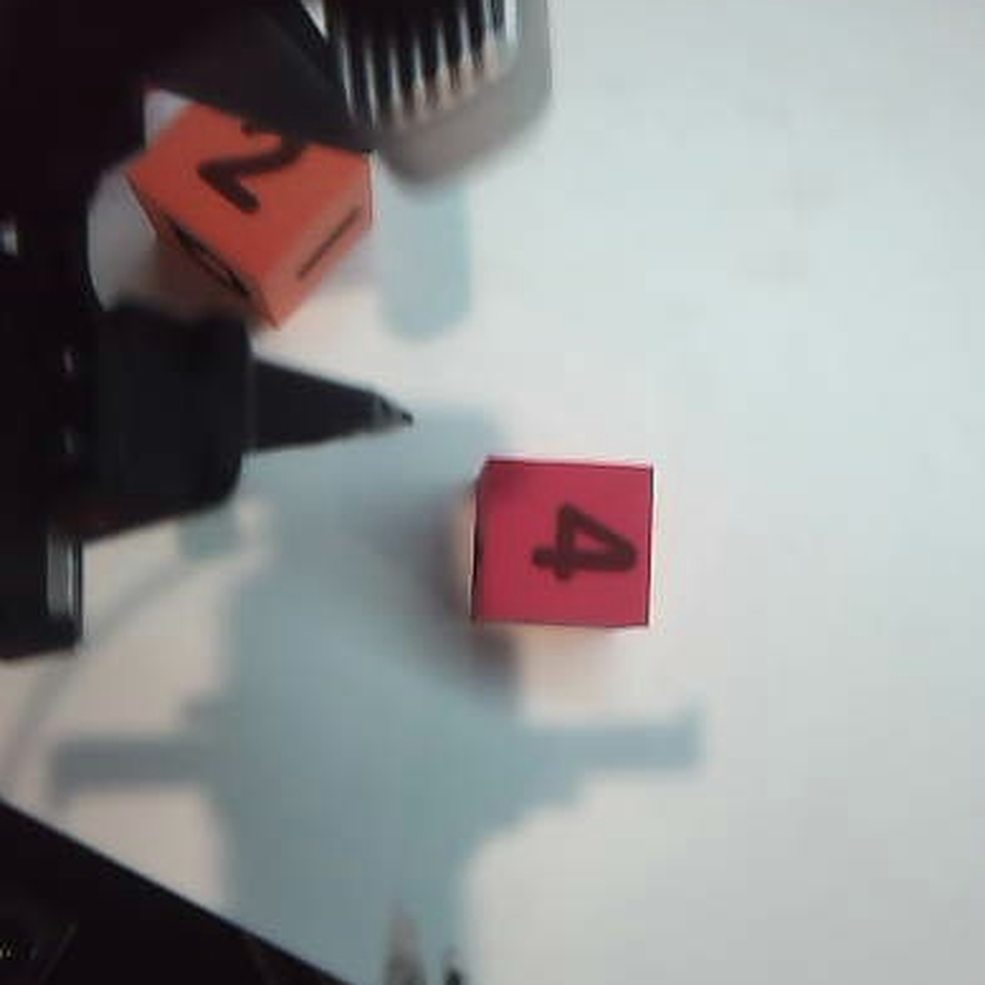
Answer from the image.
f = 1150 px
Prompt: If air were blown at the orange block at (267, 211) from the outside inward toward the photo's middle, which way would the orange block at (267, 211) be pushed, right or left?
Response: Right

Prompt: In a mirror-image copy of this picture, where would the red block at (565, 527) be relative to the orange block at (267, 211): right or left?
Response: Left

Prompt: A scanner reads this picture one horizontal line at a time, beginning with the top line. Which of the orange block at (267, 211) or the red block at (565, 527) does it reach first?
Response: The orange block

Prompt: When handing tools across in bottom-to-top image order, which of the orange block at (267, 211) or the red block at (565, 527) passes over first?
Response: The red block

